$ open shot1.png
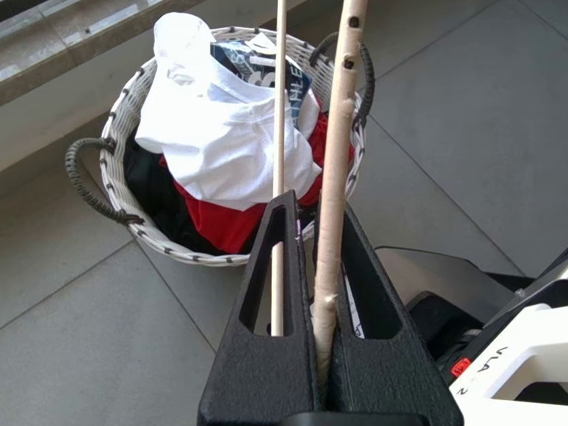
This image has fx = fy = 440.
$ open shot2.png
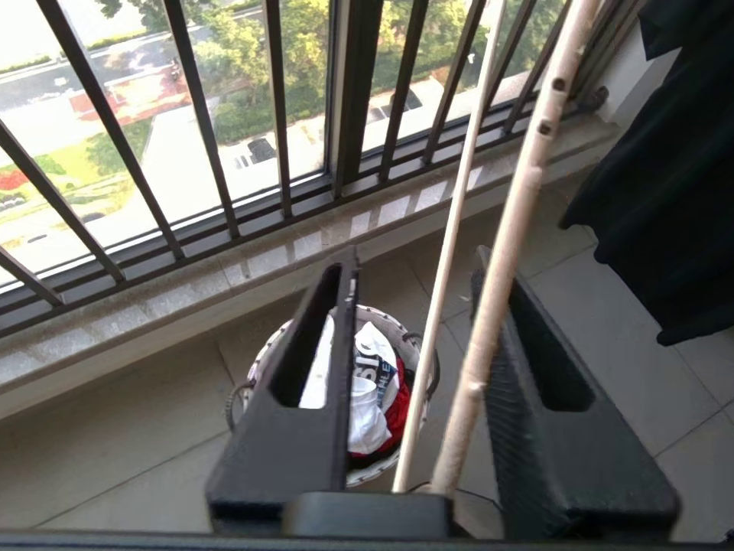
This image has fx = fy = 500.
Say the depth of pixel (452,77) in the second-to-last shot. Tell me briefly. 43.6 inches from the camera.
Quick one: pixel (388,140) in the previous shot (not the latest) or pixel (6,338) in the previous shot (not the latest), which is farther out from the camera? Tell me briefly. Pixel (388,140) in the previous shot (not the latest).
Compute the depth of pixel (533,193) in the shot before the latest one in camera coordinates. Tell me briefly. It's roughly 39.9 inches from the lens.
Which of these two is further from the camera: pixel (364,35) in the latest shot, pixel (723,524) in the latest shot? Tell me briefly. pixel (723,524) in the latest shot
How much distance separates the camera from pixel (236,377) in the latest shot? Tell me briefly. The depth is 51.0 inches.
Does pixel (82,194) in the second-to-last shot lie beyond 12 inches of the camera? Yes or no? yes
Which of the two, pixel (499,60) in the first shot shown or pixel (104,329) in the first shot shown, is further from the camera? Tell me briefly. Probably pixel (499,60) in the first shot shown.
